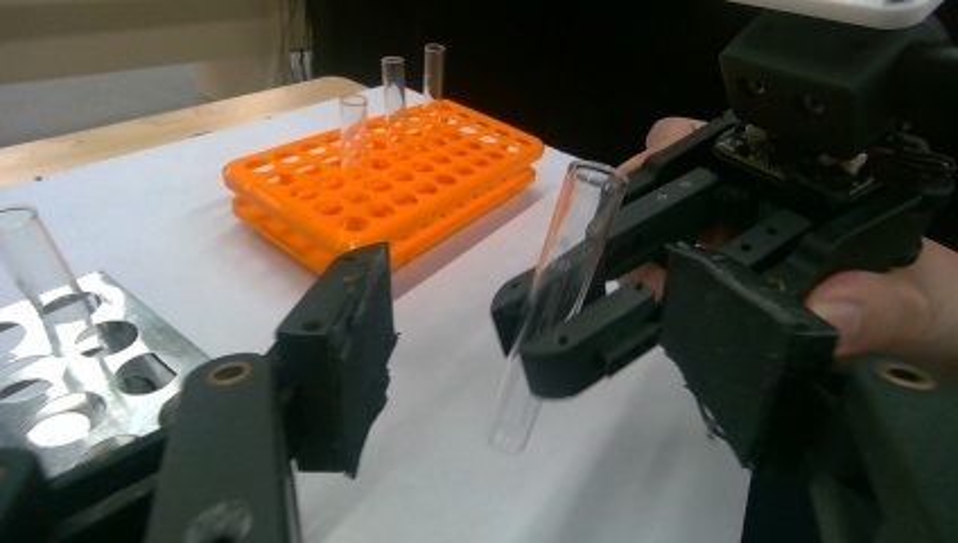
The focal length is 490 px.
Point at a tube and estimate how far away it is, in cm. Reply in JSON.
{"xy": [593, 186], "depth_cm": 11.8}
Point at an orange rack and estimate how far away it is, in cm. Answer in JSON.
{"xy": [443, 170], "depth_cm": 36.6}
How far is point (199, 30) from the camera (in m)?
1.499
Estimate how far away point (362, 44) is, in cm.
140.6
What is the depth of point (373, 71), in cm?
143.3
